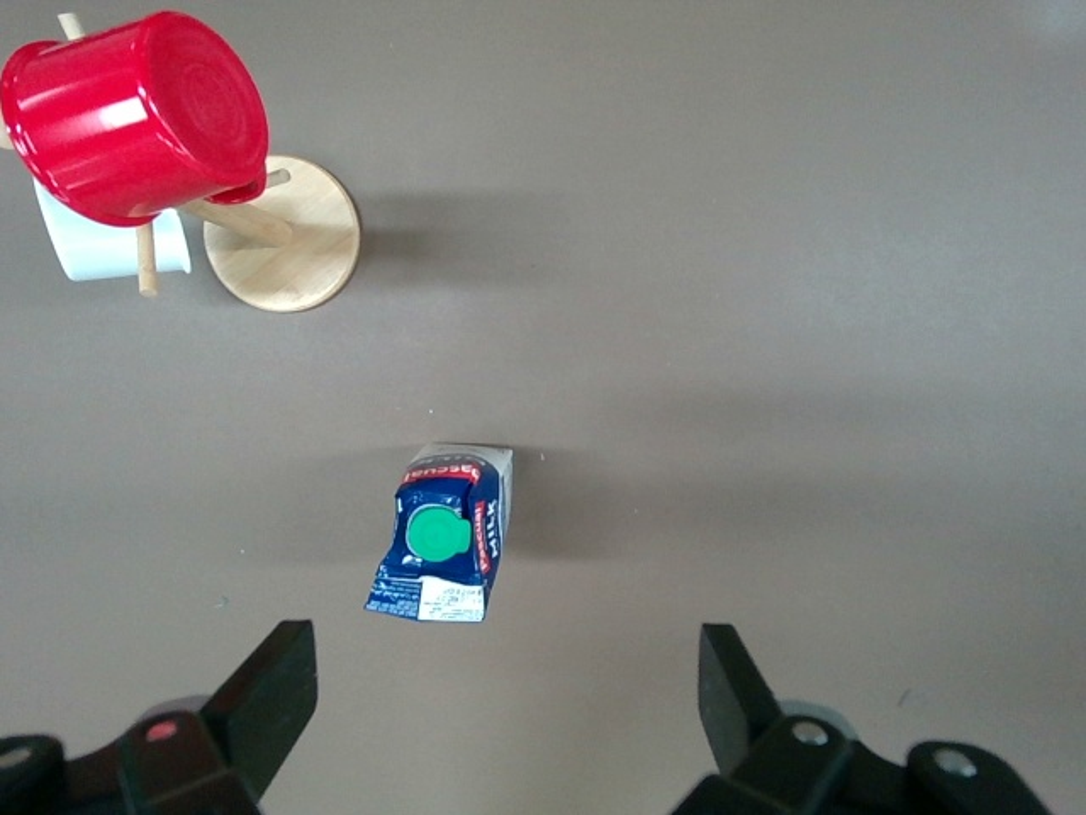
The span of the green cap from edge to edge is 0.037m.
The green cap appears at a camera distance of 0.377m.
